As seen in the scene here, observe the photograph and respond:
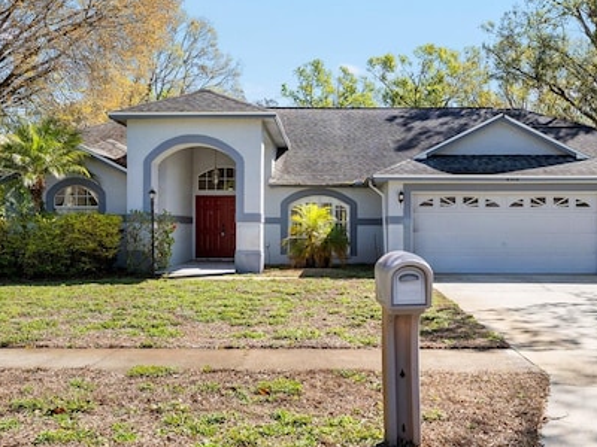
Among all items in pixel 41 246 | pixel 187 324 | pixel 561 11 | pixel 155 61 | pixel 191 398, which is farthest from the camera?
pixel 155 61

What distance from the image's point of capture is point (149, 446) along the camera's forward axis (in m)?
4.33

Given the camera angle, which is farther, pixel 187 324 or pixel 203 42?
pixel 203 42

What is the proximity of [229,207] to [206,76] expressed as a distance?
72.1 feet

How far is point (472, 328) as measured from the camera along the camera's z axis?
28.0ft

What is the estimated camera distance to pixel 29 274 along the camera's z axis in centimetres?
1494

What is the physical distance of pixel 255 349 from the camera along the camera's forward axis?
7.38 metres

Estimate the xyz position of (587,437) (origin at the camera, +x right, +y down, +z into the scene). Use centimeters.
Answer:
(217, 160, 455)

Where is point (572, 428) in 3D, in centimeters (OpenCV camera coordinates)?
(214, 160, 473)

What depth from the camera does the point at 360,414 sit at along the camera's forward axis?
499 cm

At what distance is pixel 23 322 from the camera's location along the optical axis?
9069 millimetres

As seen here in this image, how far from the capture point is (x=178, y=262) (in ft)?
59.9

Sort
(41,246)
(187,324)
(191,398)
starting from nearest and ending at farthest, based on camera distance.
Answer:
(191,398), (187,324), (41,246)

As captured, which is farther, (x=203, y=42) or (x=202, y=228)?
(x=203, y=42)

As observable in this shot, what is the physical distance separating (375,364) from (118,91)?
81.0ft

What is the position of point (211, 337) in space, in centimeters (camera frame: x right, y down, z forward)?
(-113, 148, 799)

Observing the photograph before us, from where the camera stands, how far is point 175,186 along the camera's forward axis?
18.1 m

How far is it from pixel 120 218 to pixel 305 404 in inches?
461

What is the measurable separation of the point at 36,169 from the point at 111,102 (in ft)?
46.2

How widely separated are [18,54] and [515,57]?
2237 cm

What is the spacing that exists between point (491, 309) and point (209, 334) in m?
5.09

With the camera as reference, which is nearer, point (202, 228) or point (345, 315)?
point (345, 315)

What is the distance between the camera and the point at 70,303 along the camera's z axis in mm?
10922
